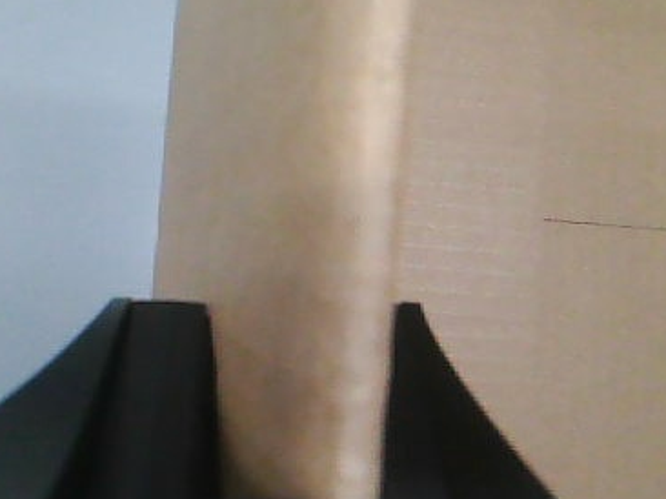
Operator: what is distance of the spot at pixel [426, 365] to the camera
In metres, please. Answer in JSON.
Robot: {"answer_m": 0.101}
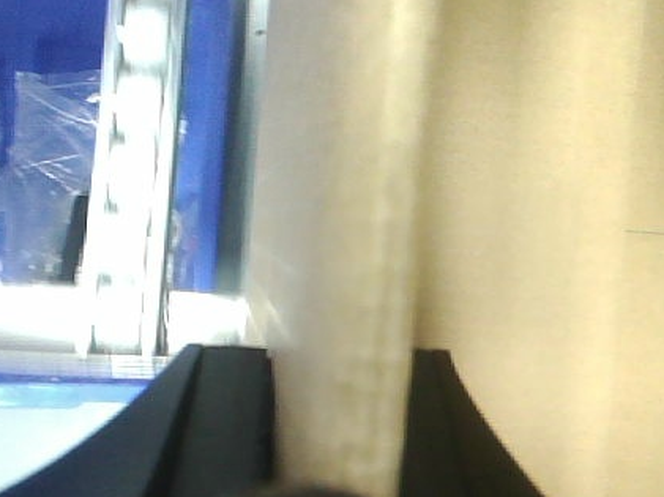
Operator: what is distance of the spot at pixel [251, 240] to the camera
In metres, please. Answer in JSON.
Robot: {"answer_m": 0.174}
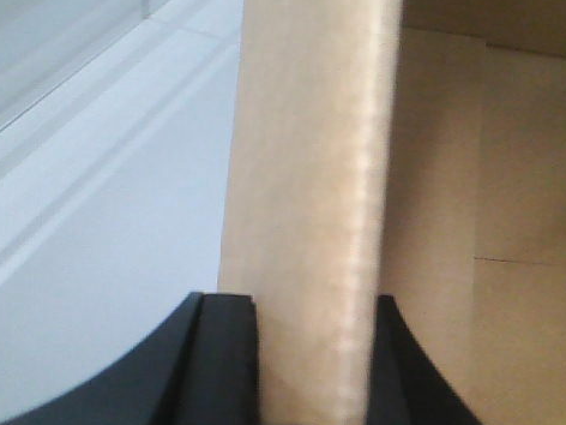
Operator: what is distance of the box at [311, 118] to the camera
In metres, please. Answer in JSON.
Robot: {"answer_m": 0.106}
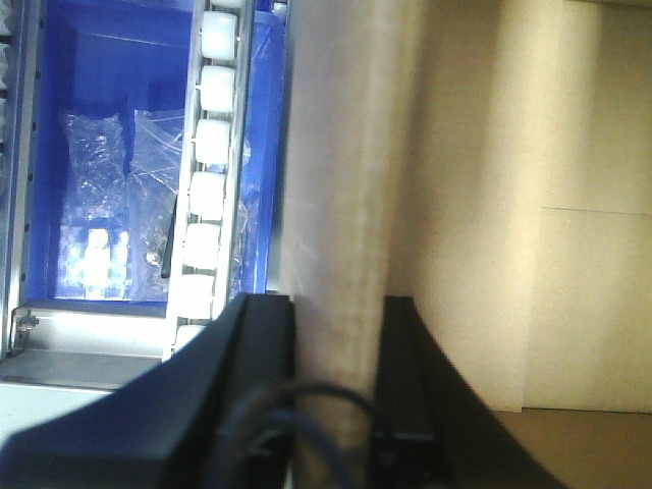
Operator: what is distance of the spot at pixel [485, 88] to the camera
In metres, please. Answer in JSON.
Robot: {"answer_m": 0.330}
